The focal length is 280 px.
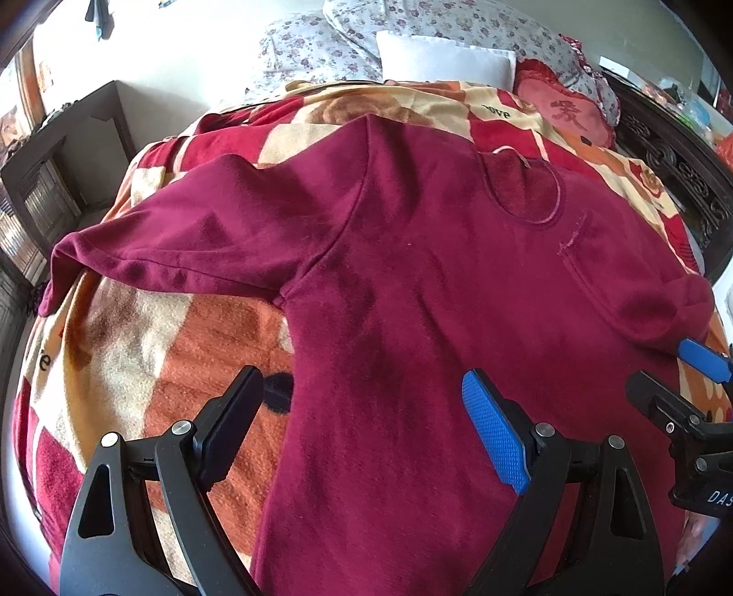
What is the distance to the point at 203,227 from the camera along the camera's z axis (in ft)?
0.626

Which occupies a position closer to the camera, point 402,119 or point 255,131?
point 255,131

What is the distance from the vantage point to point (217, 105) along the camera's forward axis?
612 millimetres

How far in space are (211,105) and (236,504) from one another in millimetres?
1499

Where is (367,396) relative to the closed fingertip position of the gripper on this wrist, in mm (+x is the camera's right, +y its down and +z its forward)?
(3, 18, 17)

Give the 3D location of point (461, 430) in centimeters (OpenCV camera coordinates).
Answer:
(5.5, 7.3, 13.9)

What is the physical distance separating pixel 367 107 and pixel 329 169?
0.581 feet

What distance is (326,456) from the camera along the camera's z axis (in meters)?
0.129

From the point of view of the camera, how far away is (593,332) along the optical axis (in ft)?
0.528

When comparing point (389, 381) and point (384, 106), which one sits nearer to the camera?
point (389, 381)

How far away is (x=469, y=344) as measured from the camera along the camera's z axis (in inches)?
6.58

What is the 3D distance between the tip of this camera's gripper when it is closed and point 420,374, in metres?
0.043

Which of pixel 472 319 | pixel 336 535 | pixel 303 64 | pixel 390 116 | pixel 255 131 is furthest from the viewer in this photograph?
pixel 303 64

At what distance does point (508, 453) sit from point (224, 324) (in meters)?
0.183

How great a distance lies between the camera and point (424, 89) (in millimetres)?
359

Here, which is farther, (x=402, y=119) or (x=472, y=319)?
(x=402, y=119)

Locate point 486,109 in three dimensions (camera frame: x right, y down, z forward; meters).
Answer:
(0.218, -0.334, 0.378)

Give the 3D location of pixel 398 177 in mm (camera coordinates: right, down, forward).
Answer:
(30, -100, 215)

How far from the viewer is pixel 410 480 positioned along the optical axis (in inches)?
4.89

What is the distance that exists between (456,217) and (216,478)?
0.229m

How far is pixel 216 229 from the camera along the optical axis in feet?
0.633

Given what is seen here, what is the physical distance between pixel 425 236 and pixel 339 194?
0.253 feet

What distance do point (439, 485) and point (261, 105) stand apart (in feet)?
1.832

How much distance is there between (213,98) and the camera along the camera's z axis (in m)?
0.941

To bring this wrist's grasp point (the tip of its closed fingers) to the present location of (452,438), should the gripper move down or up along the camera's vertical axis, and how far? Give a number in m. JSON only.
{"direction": "down", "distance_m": 0.042}

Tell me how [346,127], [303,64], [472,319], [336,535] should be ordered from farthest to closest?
[303,64] > [346,127] > [472,319] > [336,535]

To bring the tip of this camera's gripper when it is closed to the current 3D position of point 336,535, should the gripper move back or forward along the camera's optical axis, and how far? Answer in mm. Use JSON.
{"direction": "back", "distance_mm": 23}
